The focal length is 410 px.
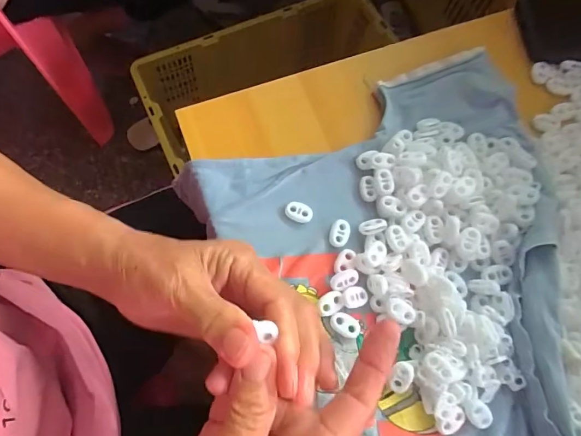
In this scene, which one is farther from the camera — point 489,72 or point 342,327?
point 489,72

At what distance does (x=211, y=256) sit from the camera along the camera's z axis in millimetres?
239

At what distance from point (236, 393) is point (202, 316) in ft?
0.132

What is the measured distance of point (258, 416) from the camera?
19.7 cm

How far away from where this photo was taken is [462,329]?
12.14 inches

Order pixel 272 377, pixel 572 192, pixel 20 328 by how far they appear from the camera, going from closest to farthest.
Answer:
pixel 272 377, pixel 20 328, pixel 572 192

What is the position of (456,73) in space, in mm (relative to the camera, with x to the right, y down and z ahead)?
(150, -132, 396)

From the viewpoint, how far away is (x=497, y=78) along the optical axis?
39.3 cm

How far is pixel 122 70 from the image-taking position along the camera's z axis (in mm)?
1046

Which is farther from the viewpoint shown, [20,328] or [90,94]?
[90,94]

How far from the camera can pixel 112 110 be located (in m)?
0.953

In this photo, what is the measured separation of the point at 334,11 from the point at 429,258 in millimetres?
667

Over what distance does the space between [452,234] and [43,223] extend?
0.976ft

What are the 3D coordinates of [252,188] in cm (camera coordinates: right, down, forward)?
(-3.3, -2.5, 35.0)

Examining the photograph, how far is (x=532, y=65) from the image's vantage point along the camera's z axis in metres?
0.410

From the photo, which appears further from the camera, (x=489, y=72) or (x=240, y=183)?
(x=489, y=72)

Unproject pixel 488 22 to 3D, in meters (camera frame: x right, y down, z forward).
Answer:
(0.190, -0.189, 0.421)

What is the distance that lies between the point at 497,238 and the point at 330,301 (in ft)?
0.455

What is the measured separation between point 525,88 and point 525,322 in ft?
0.715

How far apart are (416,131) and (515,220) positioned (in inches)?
4.13

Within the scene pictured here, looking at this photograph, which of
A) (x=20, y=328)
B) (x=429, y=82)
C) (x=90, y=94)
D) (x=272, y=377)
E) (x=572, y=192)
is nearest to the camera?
(x=272, y=377)

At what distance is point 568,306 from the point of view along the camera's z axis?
318mm

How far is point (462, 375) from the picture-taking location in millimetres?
303
